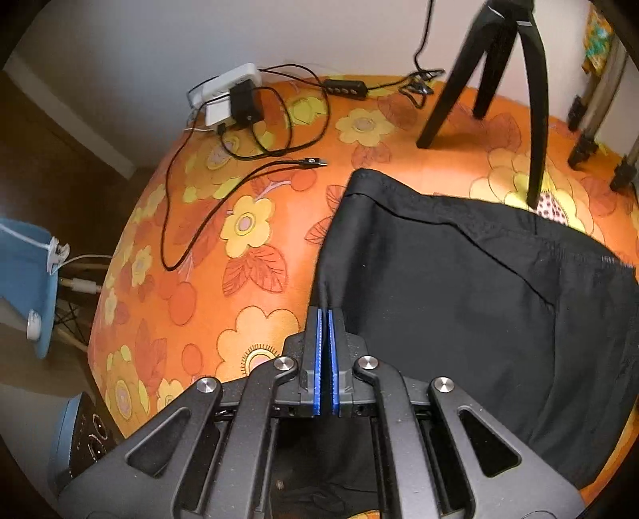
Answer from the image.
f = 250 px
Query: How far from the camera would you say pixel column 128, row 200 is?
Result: 103.4 cm.
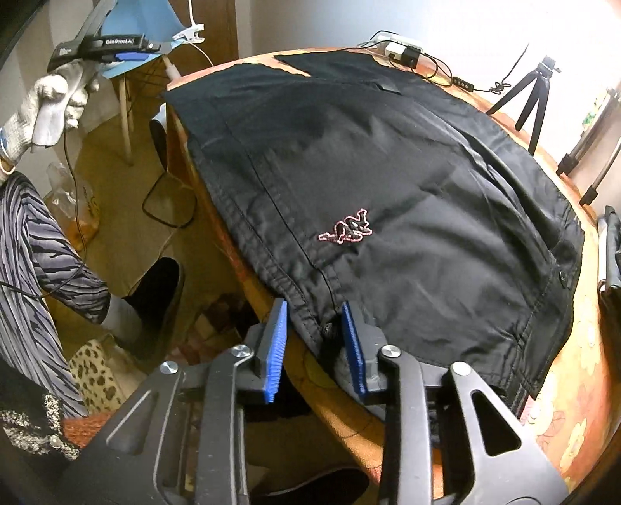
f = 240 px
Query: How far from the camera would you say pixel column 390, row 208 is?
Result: 15.2 cm.
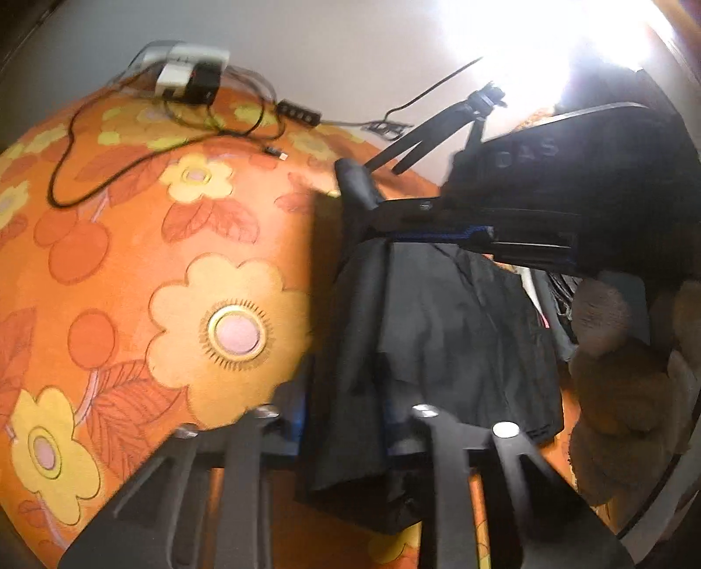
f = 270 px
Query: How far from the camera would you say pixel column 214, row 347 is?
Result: 11.9 cm.
